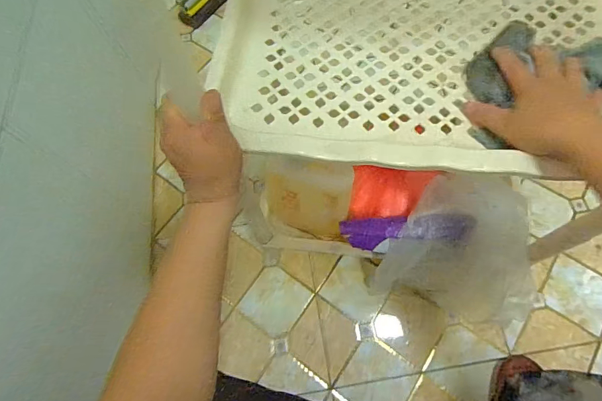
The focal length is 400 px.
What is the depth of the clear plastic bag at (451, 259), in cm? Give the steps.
Edges: (368, 282), (533, 282)
Actual span ≈ 25.5 cm
Span in the image = 533 - 368 = 165 px
Distance = focal length · actual span / span in the image = 400 · 25.5 / 165 = 61.8 cm
